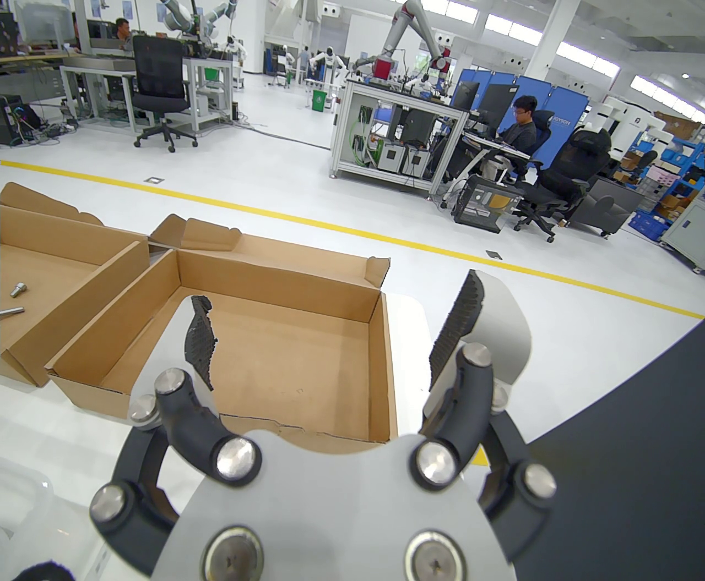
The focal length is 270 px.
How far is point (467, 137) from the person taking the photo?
2442 mm

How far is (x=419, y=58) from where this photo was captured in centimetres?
405.3

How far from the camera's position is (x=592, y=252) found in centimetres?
257.9

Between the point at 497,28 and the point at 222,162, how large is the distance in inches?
250.70

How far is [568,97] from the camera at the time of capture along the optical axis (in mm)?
4177

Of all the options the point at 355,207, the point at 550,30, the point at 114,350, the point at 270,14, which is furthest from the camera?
the point at 270,14

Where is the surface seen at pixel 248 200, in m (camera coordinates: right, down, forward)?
(-0.719, -0.632, 2.078)

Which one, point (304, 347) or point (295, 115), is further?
point (295, 115)

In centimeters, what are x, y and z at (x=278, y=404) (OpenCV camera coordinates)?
(-7.0, 14.2, 30.1)

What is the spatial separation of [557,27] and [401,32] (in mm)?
3417

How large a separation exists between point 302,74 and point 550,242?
243.12 inches

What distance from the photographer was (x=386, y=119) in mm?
2840

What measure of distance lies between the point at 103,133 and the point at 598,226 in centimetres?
573.3

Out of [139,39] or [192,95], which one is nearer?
[139,39]

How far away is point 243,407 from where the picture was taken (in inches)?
11.46

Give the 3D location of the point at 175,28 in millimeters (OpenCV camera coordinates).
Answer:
(-1686, -2631, 2542)

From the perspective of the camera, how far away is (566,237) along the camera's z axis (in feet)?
8.986

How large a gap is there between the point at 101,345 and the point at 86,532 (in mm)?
171

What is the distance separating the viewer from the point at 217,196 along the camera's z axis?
204.7cm

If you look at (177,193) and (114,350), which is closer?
(114,350)

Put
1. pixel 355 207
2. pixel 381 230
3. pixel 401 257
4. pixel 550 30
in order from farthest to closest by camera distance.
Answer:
pixel 550 30
pixel 355 207
pixel 381 230
pixel 401 257

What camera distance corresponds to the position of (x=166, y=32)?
2664 millimetres

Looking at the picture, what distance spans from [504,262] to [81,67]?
4.478 metres
